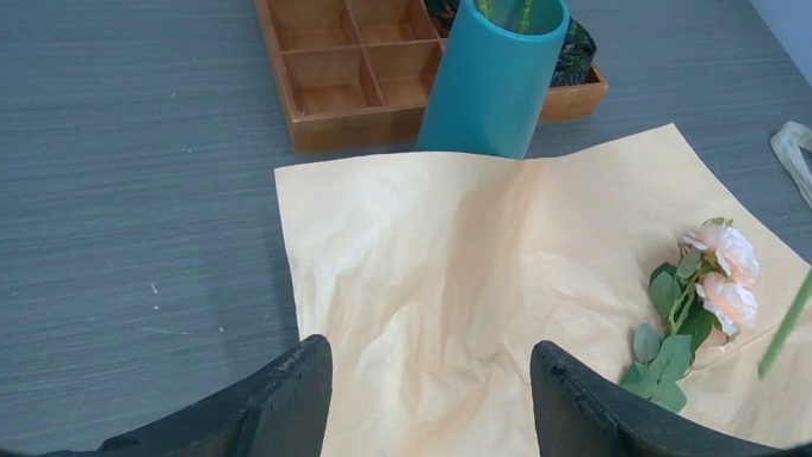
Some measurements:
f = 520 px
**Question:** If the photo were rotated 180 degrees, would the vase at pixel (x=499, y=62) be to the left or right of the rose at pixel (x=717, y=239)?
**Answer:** right

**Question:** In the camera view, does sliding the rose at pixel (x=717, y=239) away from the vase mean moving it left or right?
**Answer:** right

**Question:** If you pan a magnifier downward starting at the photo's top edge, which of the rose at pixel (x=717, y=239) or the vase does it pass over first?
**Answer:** the vase

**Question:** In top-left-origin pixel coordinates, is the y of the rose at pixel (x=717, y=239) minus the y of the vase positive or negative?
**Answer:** positive

